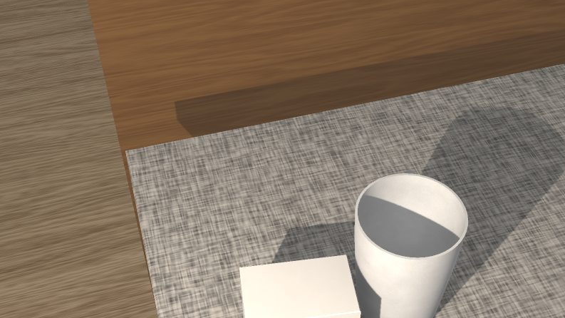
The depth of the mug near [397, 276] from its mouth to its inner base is 120 millimetres.
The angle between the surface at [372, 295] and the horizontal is 85°.
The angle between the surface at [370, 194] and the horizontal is 88°.
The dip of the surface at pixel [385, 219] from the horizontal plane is 86°.
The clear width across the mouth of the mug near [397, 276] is 89 millimetres.
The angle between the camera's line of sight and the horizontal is 46°.
